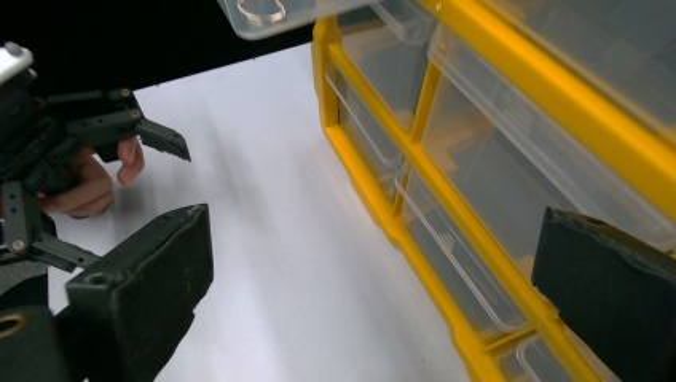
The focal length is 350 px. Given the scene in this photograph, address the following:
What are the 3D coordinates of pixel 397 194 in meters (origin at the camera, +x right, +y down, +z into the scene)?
(0.048, 0.003, 0.276)

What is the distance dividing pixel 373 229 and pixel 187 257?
25.8 centimetres

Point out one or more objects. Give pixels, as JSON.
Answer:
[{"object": "pulled-out drawer", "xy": [273, 11]}]

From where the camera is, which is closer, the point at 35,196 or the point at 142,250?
the point at 142,250

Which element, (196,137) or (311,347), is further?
(196,137)

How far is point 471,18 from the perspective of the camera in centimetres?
13.4

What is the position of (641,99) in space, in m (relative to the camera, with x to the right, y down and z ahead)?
(0.088, -0.027, 0.099)

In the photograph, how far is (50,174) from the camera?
0.776 feet

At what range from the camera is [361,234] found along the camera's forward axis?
0.32 m

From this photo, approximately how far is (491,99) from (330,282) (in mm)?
208

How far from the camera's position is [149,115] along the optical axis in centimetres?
40.5

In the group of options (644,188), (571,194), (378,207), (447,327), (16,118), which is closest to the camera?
(644,188)

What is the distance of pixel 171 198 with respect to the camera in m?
0.34

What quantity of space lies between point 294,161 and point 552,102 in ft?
0.92

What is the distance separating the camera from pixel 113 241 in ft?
1.04

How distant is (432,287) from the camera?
268 mm

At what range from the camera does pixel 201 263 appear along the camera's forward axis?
0.08 meters

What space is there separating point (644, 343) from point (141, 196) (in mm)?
380
